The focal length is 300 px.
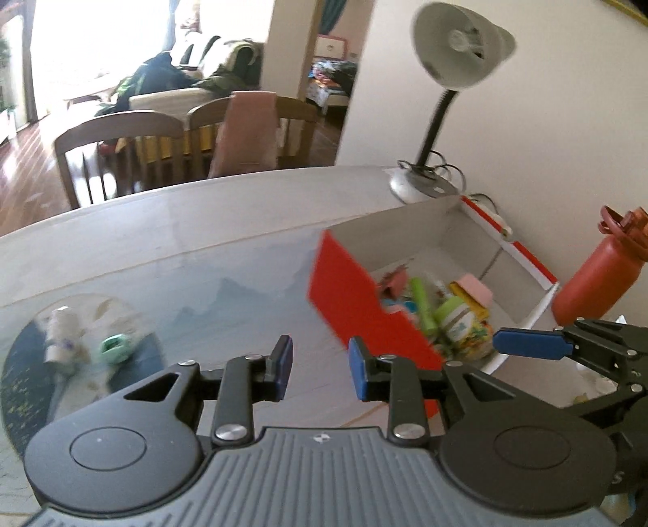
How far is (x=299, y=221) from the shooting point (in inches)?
18.78

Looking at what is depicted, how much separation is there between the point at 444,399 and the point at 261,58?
2.061 m

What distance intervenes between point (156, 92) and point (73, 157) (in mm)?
1054

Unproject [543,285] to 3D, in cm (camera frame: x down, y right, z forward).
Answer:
(2.1, 31.7, 34.7)

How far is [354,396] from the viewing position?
0.968 feet

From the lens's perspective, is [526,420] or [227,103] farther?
[227,103]

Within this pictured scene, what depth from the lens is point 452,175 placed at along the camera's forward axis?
75.4 cm

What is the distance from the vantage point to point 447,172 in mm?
689

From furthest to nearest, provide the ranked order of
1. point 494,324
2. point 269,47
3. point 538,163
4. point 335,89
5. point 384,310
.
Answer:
point 335,89 > point 269,47 > point 538,163 > point 494,324 > point 384,310

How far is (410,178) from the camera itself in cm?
59.8

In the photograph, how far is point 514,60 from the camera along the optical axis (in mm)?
484

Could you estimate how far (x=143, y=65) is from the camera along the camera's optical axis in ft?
4.655

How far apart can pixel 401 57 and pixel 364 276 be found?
87.3 centimetres

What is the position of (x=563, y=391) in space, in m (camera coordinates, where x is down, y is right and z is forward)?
(0.187, 0.373, 0.328)

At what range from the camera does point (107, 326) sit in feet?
0.933

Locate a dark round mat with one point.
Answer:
(24,357)

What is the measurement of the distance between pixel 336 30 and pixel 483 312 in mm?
5238
